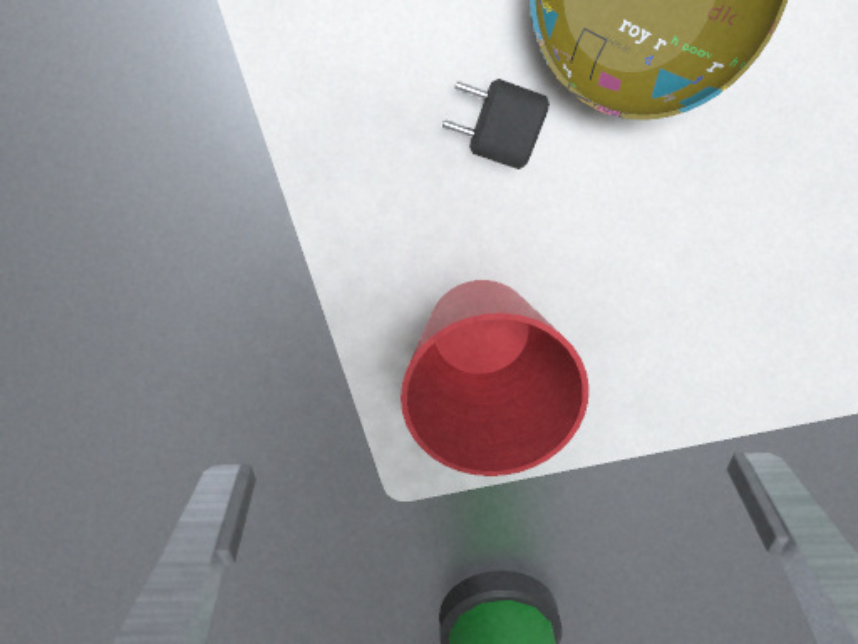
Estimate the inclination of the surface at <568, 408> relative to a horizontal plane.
~80 degrees

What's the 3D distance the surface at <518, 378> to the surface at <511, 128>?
~0.140 meters

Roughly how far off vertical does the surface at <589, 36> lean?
~90 degrees

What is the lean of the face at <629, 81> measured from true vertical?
~50 degrees

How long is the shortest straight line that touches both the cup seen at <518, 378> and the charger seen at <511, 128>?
~0.063 meters

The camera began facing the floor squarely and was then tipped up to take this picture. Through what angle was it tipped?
~23 degrees

